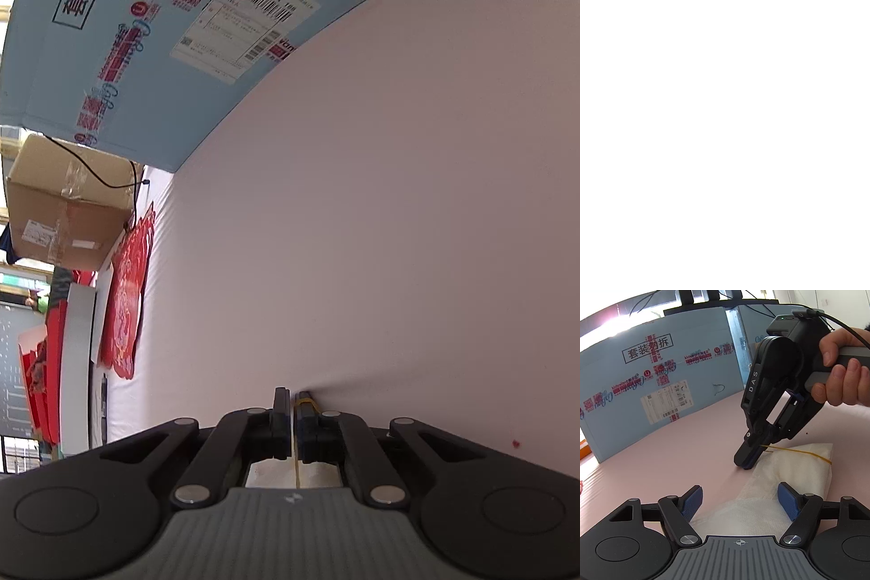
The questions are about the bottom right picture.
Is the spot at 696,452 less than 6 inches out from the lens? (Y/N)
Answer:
N.
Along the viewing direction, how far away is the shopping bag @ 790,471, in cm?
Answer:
15.7 centimeters.
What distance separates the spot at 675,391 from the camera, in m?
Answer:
0.431 meters.
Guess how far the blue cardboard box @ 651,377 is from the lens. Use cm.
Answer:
39.1 centimeters.
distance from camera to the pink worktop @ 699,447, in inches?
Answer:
11.3 inches.
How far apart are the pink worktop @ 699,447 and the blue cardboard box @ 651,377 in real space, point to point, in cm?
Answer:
23.8 centimeters.
